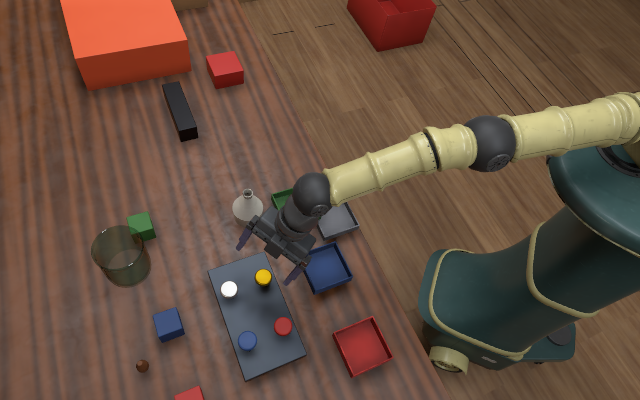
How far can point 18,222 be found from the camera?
41.62 inches

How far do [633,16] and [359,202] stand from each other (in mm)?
2828

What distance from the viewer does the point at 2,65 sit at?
51.10 inches

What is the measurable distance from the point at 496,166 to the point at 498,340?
3.277ft

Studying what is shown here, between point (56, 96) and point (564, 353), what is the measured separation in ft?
6.164

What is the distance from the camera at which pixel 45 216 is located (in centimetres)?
107.4

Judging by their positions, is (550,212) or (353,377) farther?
(550,212)

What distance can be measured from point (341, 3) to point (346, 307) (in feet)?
8.034

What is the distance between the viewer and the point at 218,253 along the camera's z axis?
3.557 ft

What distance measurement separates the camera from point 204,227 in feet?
3.659

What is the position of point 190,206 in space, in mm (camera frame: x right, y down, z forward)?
(-329, 17, 1141)

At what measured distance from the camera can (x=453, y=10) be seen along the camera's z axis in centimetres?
308.3

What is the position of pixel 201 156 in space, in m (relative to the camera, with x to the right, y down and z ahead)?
(-0.324, -0.119, 1.225)

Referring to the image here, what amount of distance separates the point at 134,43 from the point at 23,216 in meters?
0.542

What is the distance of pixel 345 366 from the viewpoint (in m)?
0.986

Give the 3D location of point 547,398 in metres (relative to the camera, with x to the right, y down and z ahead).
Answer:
(0.905, 0.790, 1.785)

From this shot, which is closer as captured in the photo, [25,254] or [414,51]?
[25,254]

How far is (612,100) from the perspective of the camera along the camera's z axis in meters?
0.813

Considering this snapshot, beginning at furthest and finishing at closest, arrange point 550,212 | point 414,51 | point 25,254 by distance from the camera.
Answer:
point 414,51 → point 550,212 → point 25,254

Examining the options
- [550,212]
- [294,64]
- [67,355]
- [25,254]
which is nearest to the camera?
[67,355]

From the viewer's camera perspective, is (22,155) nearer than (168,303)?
No

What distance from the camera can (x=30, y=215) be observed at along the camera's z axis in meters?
1.070

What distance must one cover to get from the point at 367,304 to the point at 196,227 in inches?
18.06
